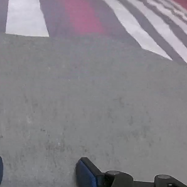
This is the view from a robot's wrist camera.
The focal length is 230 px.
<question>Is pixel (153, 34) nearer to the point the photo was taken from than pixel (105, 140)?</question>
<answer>nope</answer>
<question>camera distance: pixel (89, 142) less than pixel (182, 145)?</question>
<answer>yep</answer>
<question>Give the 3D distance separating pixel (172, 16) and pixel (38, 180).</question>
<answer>60.7 cm</answer>
